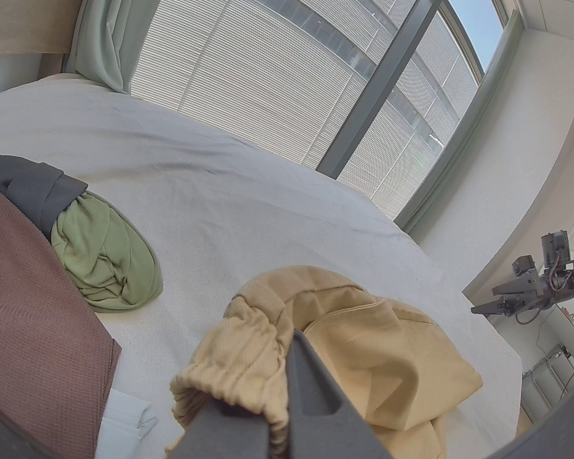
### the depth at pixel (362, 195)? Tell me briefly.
Looking through the camera, pixel (362, 195) is about 1.573 m away.

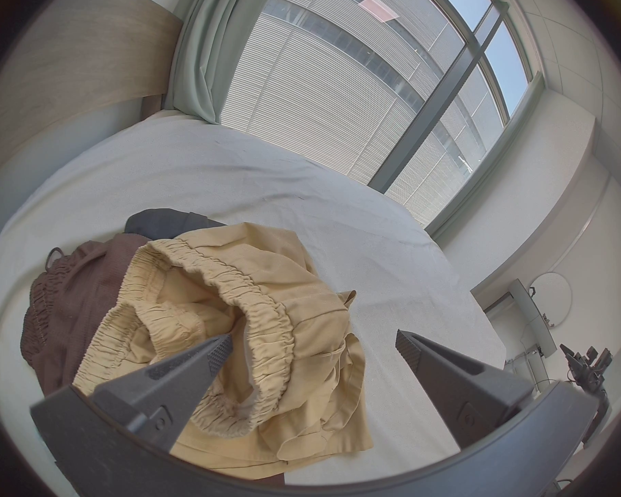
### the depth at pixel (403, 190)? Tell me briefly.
Looking through the camera, pixel (403, 190) is about 1.457 m away.

